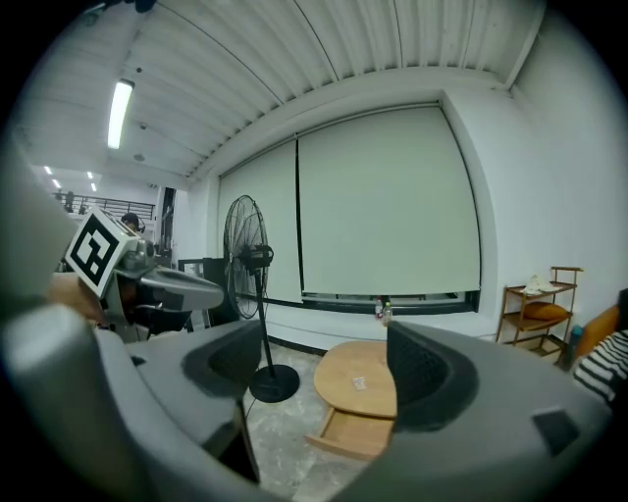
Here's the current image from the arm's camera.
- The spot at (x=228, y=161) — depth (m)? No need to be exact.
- 2.1 m
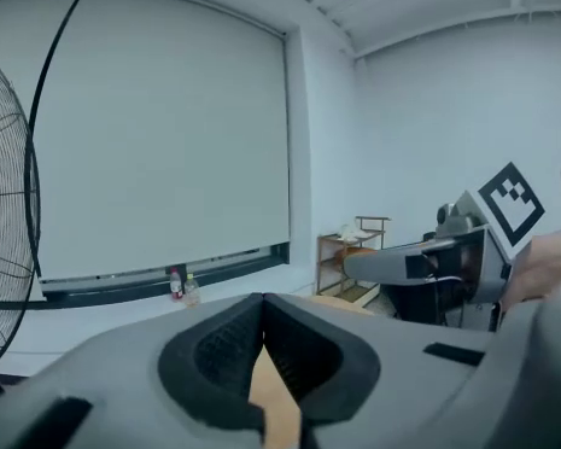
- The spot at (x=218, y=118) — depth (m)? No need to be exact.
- 1.1 m
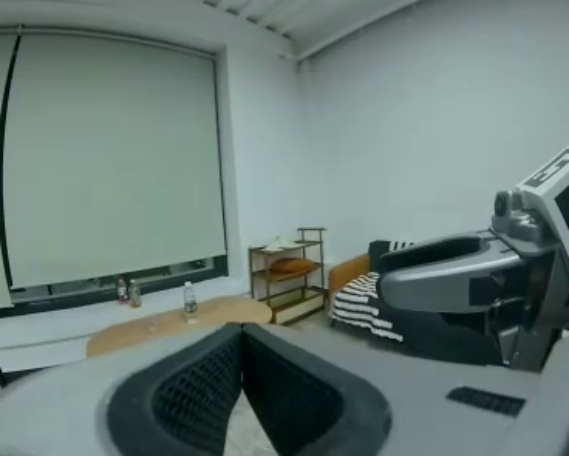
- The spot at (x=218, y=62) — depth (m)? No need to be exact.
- 1.9 m
